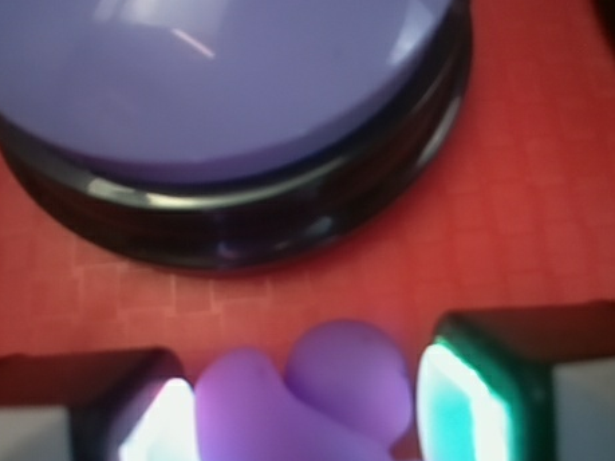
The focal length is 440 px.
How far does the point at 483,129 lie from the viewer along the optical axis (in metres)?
0.082

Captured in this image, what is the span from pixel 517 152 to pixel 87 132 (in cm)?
7.2

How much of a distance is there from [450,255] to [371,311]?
0.017 meters

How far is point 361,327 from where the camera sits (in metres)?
0.075

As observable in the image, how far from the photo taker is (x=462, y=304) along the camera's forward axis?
0.248 feet

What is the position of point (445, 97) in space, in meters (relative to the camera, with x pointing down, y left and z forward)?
(-0.021, -0.021, 0.067)

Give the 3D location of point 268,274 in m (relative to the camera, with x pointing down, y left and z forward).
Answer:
(0.008, 0.007, 0.077)

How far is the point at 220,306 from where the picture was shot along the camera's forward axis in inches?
3.02

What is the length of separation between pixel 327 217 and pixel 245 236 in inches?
0.49

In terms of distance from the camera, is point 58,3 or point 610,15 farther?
point 610,15

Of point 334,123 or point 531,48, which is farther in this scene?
point 531,48

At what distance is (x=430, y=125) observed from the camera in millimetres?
68

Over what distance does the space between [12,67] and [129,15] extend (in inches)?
0.60

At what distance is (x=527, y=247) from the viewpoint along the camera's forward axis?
7.7cm

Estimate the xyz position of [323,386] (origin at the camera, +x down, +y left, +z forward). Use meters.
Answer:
(0.027, -0.003, 0.076)

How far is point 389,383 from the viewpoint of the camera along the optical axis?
7.8 cm

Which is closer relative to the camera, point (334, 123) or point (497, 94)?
point (334, 123)

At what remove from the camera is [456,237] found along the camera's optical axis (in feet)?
0.256

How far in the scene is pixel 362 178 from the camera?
0.207 ft

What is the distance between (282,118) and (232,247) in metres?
0.024

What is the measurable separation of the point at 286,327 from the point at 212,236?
23 mm
